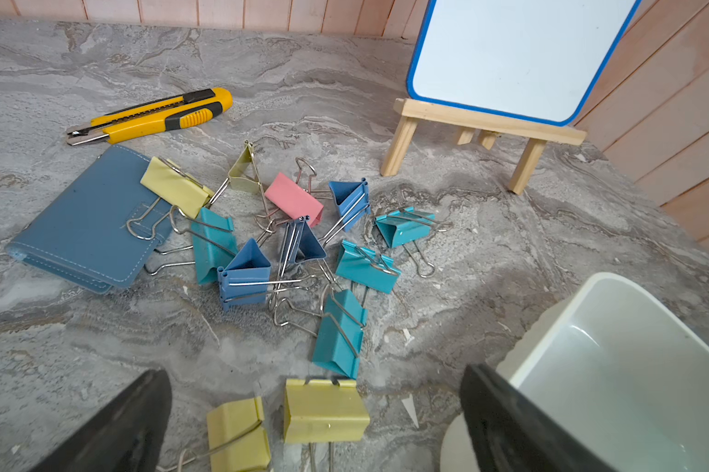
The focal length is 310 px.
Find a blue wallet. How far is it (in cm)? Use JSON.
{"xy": [76, 240], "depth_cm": 20.8}
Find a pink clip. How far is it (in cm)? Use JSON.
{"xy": [288, 197], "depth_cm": 27.1}
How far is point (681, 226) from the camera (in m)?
0.461
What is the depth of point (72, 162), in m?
0.264
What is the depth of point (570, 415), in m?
0.246
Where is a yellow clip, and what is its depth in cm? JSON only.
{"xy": [325, 411], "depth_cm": 19.2}
